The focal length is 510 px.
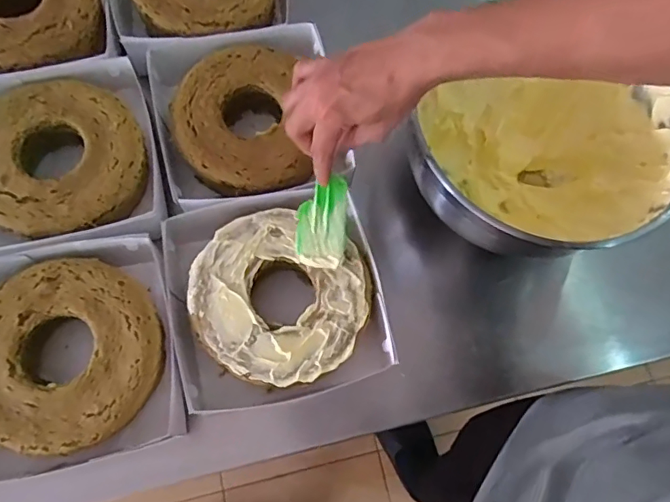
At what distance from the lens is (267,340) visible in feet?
1.64

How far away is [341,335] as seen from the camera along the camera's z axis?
1.674 feet

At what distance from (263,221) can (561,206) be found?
358mm

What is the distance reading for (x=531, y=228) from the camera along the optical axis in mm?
625

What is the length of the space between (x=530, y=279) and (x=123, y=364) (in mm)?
500

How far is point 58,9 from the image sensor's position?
61.3 cm

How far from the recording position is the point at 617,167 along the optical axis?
22.87 inches

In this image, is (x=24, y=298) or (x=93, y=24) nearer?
(x=24, y=298)

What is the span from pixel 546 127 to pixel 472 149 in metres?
0.09

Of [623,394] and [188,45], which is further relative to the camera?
[188,45]

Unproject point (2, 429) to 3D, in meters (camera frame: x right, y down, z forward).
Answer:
(-0.303, 0.163, 0.466)

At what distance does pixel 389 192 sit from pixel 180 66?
30.6 centimetres

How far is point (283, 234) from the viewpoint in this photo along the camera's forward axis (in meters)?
0.54

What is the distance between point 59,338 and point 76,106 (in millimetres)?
264

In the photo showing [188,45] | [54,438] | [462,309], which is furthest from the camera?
[462,309]

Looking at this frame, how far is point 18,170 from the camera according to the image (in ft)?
1.80

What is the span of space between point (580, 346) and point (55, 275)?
61.9 centimetres

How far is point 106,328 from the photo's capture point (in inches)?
19.73

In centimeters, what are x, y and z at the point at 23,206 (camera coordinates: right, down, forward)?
(-32.6, -4.7, 53.4)

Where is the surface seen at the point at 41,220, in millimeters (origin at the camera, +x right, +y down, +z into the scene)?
(-306, -32, 532)

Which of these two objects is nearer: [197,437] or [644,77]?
[644,77]

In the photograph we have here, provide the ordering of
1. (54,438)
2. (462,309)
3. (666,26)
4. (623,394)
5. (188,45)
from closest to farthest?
(666,26)
(54,438)
(623,394)
(188,45)
(462,309)

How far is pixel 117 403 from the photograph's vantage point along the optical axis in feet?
1.57
